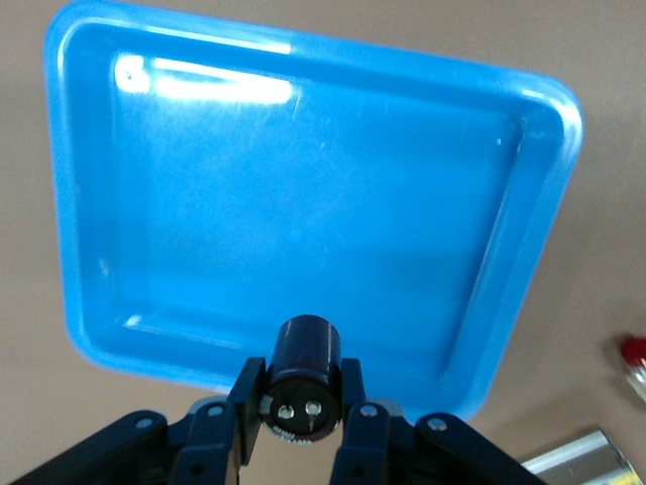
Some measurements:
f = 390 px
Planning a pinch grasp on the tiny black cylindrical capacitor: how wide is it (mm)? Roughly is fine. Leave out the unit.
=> 26
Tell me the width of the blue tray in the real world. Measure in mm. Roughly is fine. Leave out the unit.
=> 334
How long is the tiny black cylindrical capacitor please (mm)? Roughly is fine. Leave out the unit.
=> 51
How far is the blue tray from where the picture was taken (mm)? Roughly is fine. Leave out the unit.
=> 284
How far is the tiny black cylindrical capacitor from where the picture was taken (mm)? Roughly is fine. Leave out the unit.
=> 135
